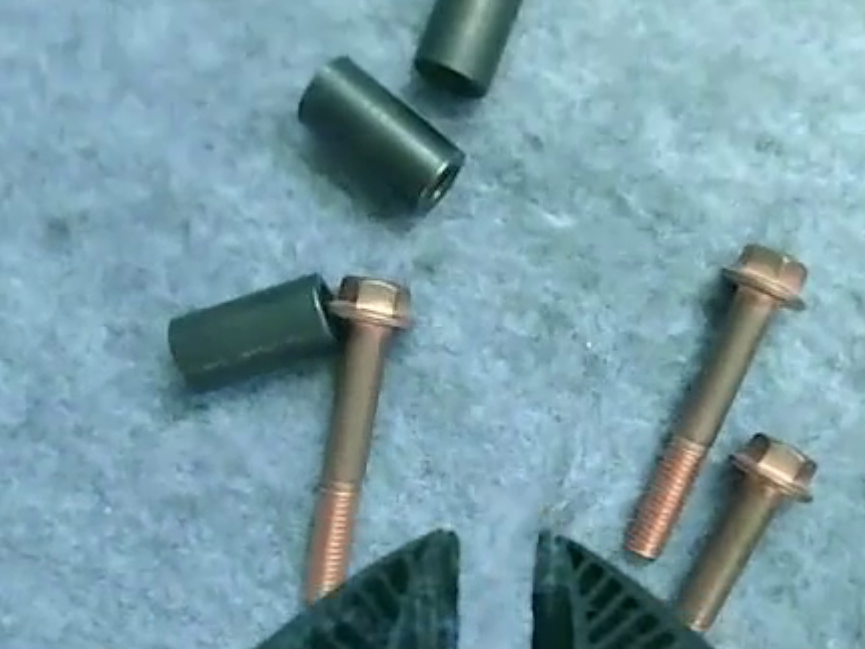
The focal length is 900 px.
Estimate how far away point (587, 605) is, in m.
0.112
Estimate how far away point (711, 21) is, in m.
0.208
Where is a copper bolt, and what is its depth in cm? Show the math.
Location: (767, 275)
Edges: (674, 528), (778, 251)
Size in the image = sqrt((778 - 674)^2 + (528 - 251)^2) = 296 px
Physical size ≈ 6.6 cm
Distance from the camera = focal length * physical size / size in the image = 900 * 6.6 / 296 = 20.1 cm
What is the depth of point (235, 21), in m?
0.207
